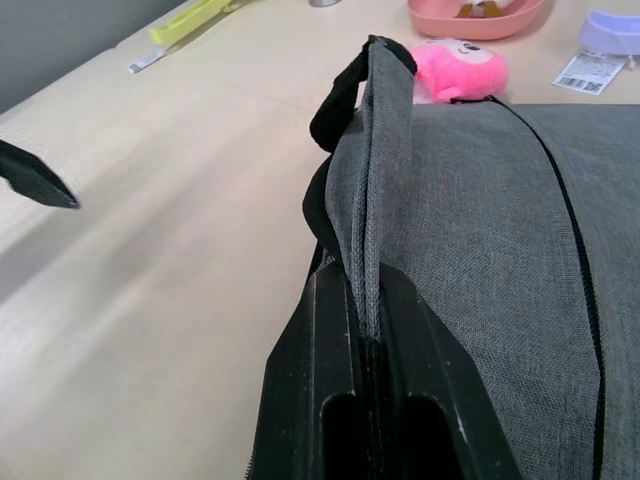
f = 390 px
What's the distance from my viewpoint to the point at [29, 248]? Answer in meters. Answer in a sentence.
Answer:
The z-distance from the camera to the point at [29, 248] is 0.346 meters.
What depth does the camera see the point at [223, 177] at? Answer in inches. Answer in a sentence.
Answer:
The estimated depth of the point at [223, 177] from the camera is 13.7 inches.
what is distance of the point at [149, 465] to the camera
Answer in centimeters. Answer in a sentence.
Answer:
The distance between the lens and the point at [149, 465] is 20.6 centimeters.
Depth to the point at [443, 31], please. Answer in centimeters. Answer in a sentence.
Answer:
The z-distance from the camera to the point at [443, 31] is 41.6 centimeters.
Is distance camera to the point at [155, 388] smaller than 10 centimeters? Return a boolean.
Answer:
False
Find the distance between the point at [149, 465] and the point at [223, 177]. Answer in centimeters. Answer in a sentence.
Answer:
The distance separating the point at [149, 465] and the point at [223, 177] is roughly 22.5 centimeters.
